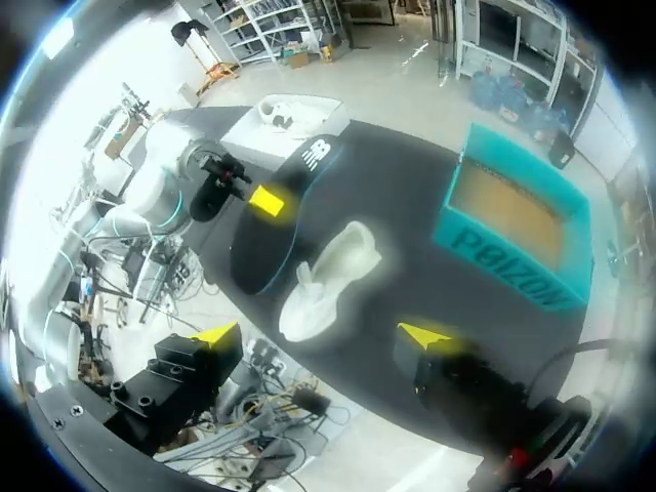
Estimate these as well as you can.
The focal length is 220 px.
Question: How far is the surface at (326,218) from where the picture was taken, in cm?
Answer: It's roughly 55.1 centimetres from the lens.

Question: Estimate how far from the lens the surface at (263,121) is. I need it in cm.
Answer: Somewhere near 74.9 centimetres.

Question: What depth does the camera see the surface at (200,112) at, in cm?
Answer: It's roughly 112.9 centimetres from the lens.

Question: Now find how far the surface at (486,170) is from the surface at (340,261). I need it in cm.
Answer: I'd say 48.9 centimetres.

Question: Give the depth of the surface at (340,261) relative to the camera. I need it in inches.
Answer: 17.7 inches.

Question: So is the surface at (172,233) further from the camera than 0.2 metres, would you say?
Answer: yes

